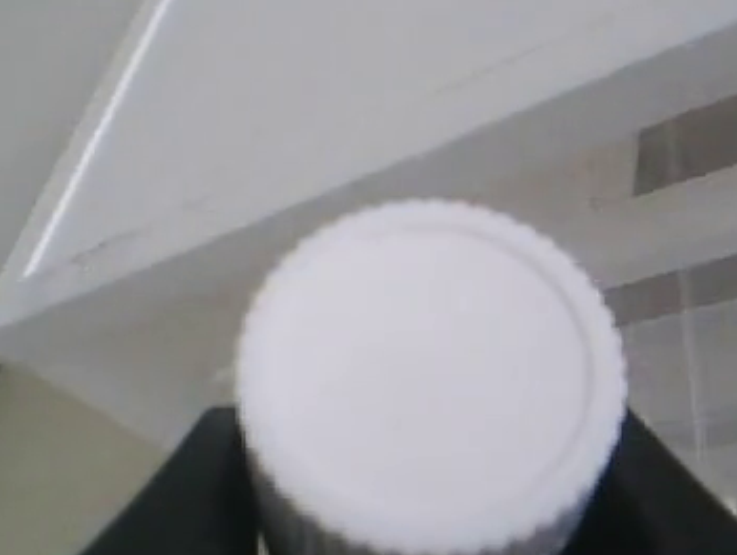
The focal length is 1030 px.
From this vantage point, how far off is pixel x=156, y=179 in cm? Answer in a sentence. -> The picture puts pixel x=156, y=179 at a depth of 35.1 centimetres.
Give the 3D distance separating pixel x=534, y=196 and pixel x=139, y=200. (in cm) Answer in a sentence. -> The segment joining pixel x=534, y=196 and pixel x=139, y=200 has a length of 14.3 centimetres.
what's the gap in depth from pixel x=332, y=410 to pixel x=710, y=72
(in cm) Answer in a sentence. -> In this image, pixel x=710, y=72 is behind pixel x=332, y=410 by roughly 10.3 centimetres.
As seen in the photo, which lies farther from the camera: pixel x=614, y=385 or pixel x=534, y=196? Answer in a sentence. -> Depth comparison of pixel x=614, y=385 and pixel x=534, y=196: the farther is pixel x=534, y=196.
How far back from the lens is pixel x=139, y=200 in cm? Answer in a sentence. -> Along the camera's viewing axis, pixel x=139, y=200 is 35.1 centimetres out.
